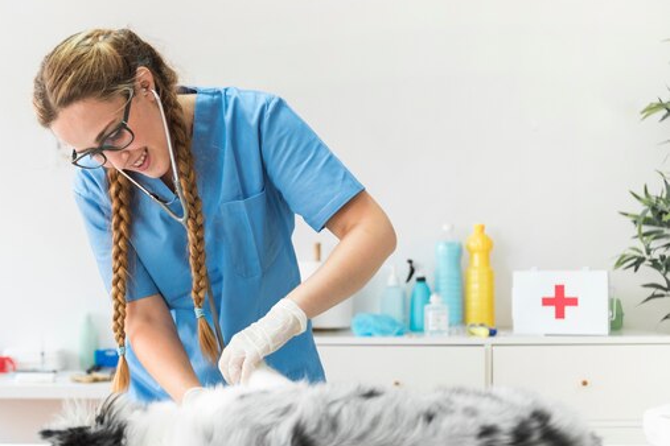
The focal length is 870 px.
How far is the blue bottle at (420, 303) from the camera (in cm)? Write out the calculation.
Opposite edges: (424, 276), (412, 332)
Actual size ≈ 20.1 cm
Apparent size = √((424 − 412)² + (332 − 276)²) = 57 px
Distance = focal length × actual size ÷ apparent size = 870 × 20.1 ÷ 57 = 306.8 cm
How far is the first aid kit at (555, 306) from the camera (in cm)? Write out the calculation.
Opposite edges: (511, 302), (609, 302)
Actual size ≈ 32.2 cm
Apparent size = 609 − 511 = 98 px
Distance = focal length × actual size ÷ apparent size = 870 × 32.2 ÷ 98 = 285.9 cm
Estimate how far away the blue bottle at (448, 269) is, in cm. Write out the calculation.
Opposite edges: (450, 224), (450, 326)
Actual size ≈ 35.9 cm
Apparent size = 326 − 224 = 102 px
Distance = focal length × actual size ÷ apparent size = 870 × 35.9 ÷ 102 = 306.2 cm
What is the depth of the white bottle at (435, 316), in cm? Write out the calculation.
Opposite edges: (436, 292), (436, 335)
Actual size ≈ 14.0 cm
Apparent size = 335 − 292 = 43 px
Distance = focal length × actual size ÷ apparent size = 870 × 14.0 ÷ 43 = 283.3 cm
